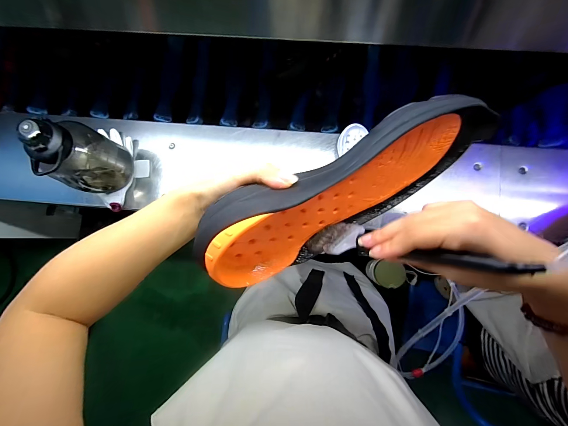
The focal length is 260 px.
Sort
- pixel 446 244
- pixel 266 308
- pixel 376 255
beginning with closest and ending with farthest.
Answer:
pixel 446 244 < pixel 376 255 < pixel 266 308

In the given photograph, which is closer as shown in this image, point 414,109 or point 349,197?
point 414,109

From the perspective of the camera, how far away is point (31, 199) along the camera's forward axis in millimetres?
689

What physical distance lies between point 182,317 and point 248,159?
94.4 centimetres

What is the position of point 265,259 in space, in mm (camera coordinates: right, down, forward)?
(-20, 49, 275)

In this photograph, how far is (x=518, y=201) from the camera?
0.624 m

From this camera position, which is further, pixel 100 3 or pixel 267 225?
pixel 100 3

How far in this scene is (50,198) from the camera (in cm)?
69.5

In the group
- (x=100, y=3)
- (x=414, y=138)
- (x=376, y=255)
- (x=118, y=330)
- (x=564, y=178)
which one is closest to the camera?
(x=376, y=255)

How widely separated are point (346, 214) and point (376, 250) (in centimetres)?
6.9

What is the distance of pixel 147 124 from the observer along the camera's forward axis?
66.4 centimetres

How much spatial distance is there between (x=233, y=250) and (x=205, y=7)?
0.662 meters

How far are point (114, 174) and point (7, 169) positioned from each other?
33.0 centimetres

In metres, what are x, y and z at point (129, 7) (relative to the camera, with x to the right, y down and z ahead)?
(-0.323, -0.431, 0.543)

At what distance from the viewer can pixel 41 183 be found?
0.692 m

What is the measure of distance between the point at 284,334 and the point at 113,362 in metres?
1.323

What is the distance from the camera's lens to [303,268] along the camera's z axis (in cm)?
66.1

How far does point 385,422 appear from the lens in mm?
176

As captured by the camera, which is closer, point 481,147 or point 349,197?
point 349,197

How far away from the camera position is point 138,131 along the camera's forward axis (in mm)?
667

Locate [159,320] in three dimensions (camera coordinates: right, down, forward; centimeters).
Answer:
(-59.3, 51.4, 123.7)

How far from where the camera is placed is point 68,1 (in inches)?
18.48

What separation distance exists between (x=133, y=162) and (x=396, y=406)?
28.08 inches
